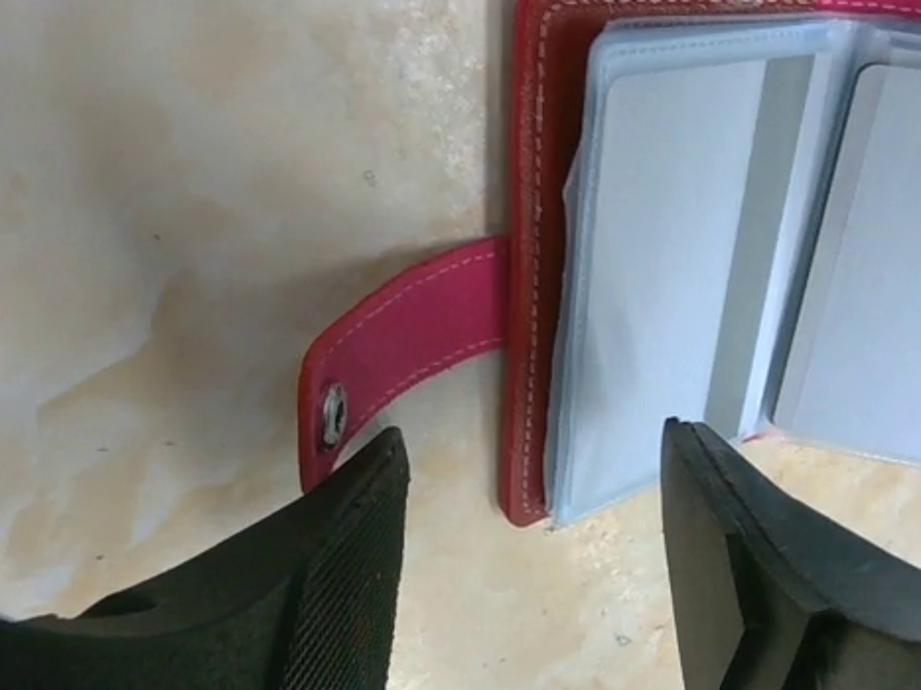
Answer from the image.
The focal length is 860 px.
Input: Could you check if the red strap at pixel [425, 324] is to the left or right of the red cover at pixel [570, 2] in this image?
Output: left
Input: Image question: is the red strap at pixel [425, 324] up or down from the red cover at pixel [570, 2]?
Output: down
